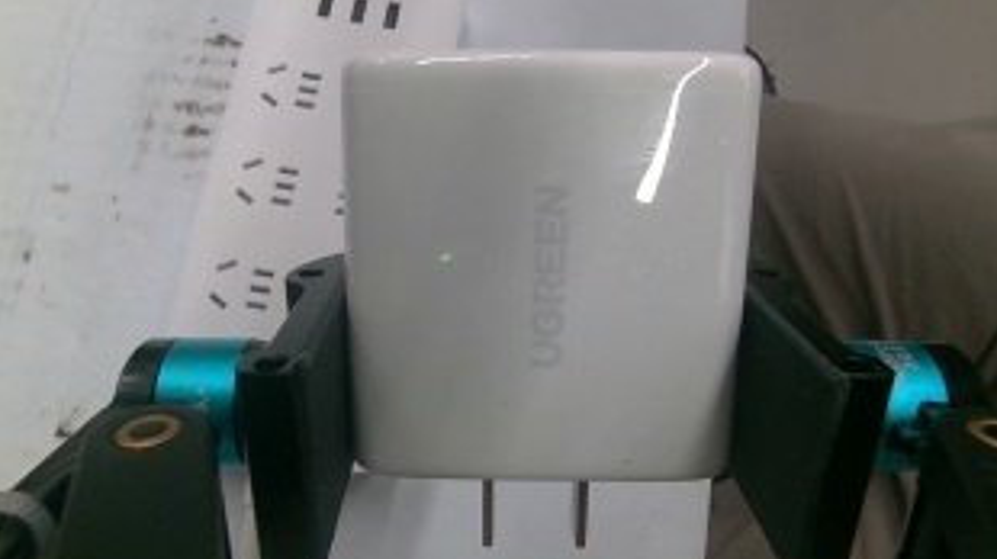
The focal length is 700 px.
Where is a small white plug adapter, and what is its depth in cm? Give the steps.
Position in the image: (551, 165)
Opposite edges: (551, 53), (551, 477)
Size in pixels = 477 - 53 = 424 px
Actual size ~ 5.4 cm
Depth = focal length * actual size / size in pixels = 700 * 5.4 / 424 = 8.9 cm
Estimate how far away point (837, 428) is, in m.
0.072
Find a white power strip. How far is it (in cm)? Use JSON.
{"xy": [348, 1], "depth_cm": 29.0}
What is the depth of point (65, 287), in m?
0.286
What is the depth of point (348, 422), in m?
0.094
